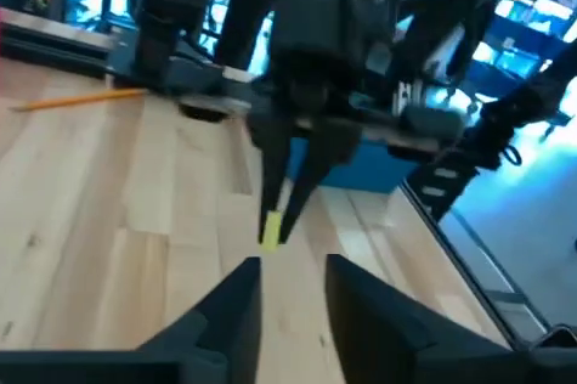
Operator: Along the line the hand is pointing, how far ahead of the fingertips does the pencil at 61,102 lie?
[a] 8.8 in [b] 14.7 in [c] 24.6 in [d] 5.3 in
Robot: [b] 14.7 in
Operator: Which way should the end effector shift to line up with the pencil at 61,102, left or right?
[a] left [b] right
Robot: [a] left
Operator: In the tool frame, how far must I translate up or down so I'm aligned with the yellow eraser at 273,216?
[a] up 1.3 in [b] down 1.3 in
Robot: [b] down 1.3 in
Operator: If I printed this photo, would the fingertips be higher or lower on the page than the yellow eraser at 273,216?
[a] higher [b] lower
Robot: [b] lower
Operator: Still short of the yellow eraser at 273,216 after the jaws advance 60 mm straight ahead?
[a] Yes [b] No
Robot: [a] Yes
